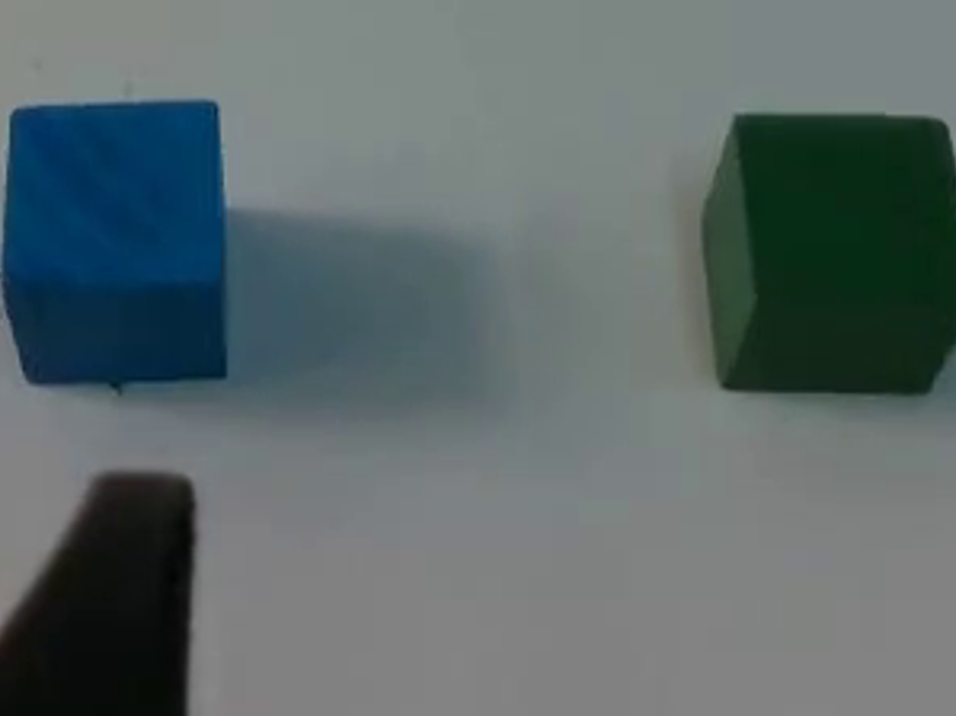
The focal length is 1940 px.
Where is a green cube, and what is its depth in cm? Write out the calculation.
Position in the image: (839, 254)
Opposite edges: (837, 391), (843, 116)
Span in the image = √((843 - 837)² + (391 - 116)²) = 275 px
Physical span ≈ 6.6 cm
Depth = focal length × physical span / span in the image = 1940 × 6.6 / 275 = 46.6 cm
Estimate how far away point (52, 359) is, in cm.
46.4
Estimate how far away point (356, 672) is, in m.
0.43
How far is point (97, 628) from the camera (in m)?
0.09
